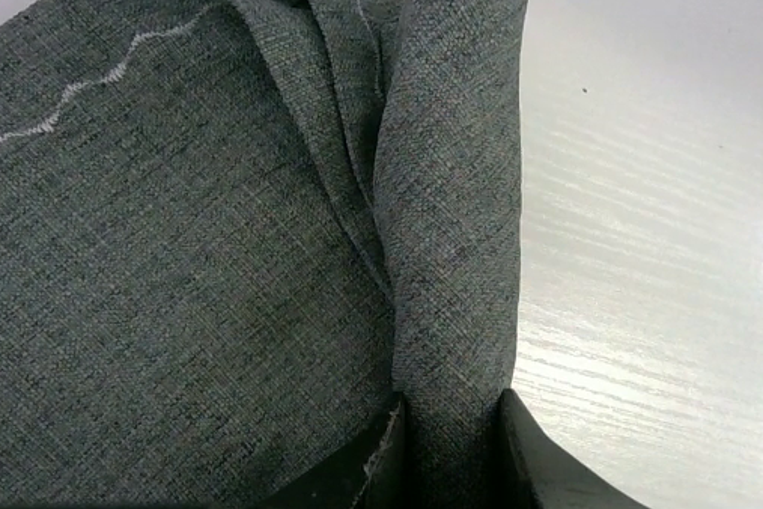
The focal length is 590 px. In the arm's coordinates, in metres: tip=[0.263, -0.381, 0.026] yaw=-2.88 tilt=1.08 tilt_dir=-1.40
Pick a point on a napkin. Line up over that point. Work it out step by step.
Napkin: pixel (444, 268)
Where the gripper would land: (448, 404)
Gap right in the picture ~ -0.004 m
Gap up in the picture ~ 0.029 m
Picture right, in the arm's axes = (cos(yaw), sin(yaw)) = (cos(-2.88), sin(-2.88)) = (-0.966, -0.259)
Picture up, in the arm's axes = (-sin(yaw), cos(yaw)) = (0.259, -0.966)
Move = gap right * picture right + gap up * picture up = -0.004 * (-0.966, -0.259) + 0.029 * (0.259, -0.966) = (0.011, -0.027) m
Goal = tip + move = (0.263, -0.381) + (0.011, -0.027) = (0.274, -0.408) m
Distance to move = sqrt(0.011**2 + (-0.027)**2) = 0.029 m
Lined up before the move (within 0.02 m)? 0.029 >= 0.02, so no
